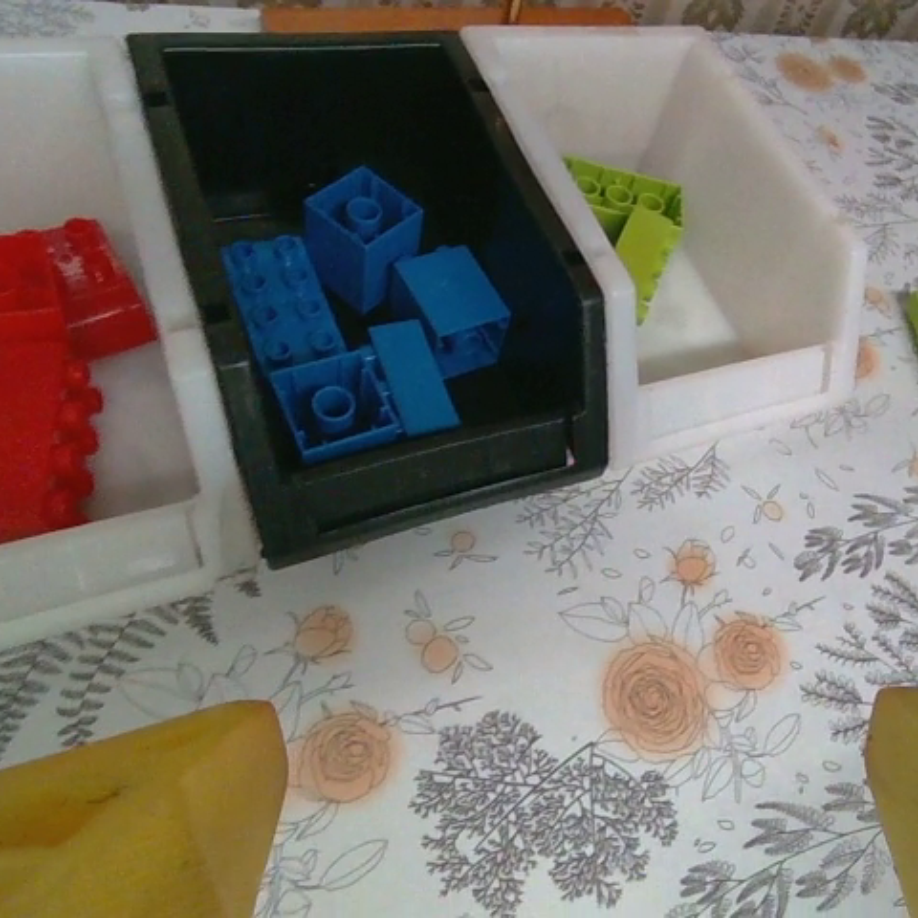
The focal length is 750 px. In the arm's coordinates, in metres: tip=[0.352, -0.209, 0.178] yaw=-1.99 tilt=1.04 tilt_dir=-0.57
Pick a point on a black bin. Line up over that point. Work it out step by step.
Black bin: pixel (519, 469)
Where the gripper would land: (437, 851)
Offset right in the image ≈ 0.014 m
Offset up in the image ≈ 0.114 m
Image right, in the arm's axes = (cos(yaw), sin(yaw)) = (cos(-1.99), sin(-1.99)) = (-0.407, -0.913)
Image up, in the arm's axes = (-sin(yaw), cos(yaw)) = (0.913, -0.407)
Move = offset right × image right + offset up × image up = 0.014 × (-0.407, -0.913) + 0.114 × (0.913, -0.407) = (0.098, -0.059) m
Target = tip + move = (0.352, -0.209) + (0.098, -0.059) = (0.450, -0.268) m
Distance to move = √(0.098² + (-0.059)²) = 0.114 m
Lined up before the move (within 0.02 m)? 0.114 ≥ 0.02, so no
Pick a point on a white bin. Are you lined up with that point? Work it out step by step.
White bin: pixel (785, 366)
Where the gripper would land: (437, 851)
Offset right in the image ≈ 0.118 m
Offset up in the image ≈ 0.170 m
Image right, in the arm's axes = (cos(yaw), sin(yaw)) = (cos(-1.99), sin(-1.99)) = (-0.407, -0.913)
Image up, in the arm's axes = (-sin(yaw), cos(yaw)) = (0.913, -0.407)
Move = offset right × image right + offset up × image up = 0.118 × (-0.407, -0.913) + 0.170 × (0.913, -0.407) = (0.107, -0.177) m
Target = tip + move = (0.352, -0.209) + (0.107, -0.177) = (0.459, -0.386) m
Distance to move = √(0.107² + (-0.177)²) = 0.207 m
Lined up (within 0.02 m)? 0.207 ≥ 0.02, so no
